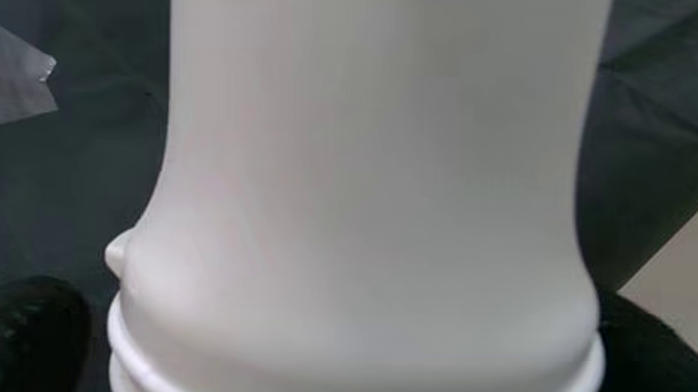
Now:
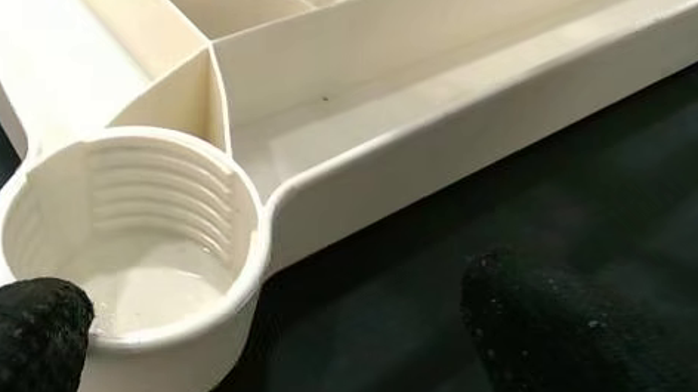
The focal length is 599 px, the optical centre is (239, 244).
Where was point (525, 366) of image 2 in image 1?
on the gripper
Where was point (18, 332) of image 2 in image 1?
on the gripper
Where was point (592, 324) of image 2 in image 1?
on the gripper
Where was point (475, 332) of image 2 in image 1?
on the gripper
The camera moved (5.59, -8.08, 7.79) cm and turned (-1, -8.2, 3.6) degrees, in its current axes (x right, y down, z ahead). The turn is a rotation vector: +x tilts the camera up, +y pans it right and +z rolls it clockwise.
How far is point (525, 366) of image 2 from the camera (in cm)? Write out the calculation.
Match in image 1: it moves with the camera, so can't triangulate
Estimated depth: about 8.0 cm
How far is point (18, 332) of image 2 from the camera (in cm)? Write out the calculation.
Match in image 1: it moves with the camera, so can't triangulate
Estimated depth: about 7.4 cm
